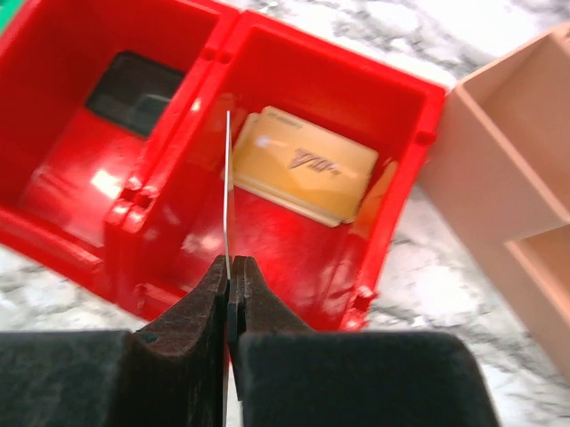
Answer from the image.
Checking: how far is the spot at pixel (452,235) from my camera right now, in cm? A rough figure will do. Answer: 27 cm
Checking: how far is the spot at pixel (246,243) from my camera right now, in cm? A rough figure will do. Answer: 26 cm
Checking: how far is the spot at pixel (147,172) from my camera right now, in cm? A rough figure will do. Answer: 19 cm
Checking: how far is the spot at pixel (29,38) from my camera right now, in cm? A rough figure will do. Answer: 21 cm
Checking: how far is the spot at pixel (10,283) from my camera right now, in cm? A rough figure will do. Answer: 24 cm
Checking: how far is the spot at pixel (199,87) from my camera right now, in cm? A rough figure will do. Answer: 20 cm
depth from camera for the spot at pixel (381,160)
Report lengths in cm. A rough figure will do. Answer: 27 cm
